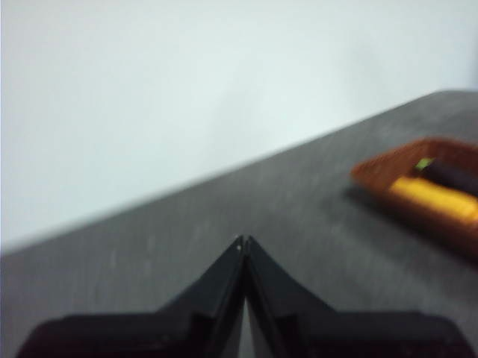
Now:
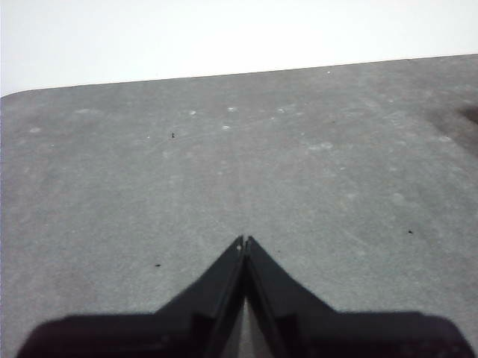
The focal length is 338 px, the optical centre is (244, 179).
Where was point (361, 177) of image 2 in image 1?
hidden
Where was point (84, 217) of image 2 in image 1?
out of view
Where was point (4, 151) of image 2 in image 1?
out of view
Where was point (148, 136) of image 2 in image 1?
hidden
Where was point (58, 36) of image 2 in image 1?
out of view
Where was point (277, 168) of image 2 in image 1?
hidden
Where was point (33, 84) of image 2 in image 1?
out of view
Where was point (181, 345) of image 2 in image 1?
on the gripper
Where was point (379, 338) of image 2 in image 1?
on the gripper
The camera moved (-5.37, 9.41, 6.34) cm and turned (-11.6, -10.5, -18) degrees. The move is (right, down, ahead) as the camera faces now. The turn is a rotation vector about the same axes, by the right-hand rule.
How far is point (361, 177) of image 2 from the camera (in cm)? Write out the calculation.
Same point in image 1: hidden, so can't triangulate
Depth ≈ 36.9 cm
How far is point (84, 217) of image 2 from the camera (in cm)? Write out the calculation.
Same point in image 1: out of view, so can't triangulate
Depth ≈ 33.1 cm
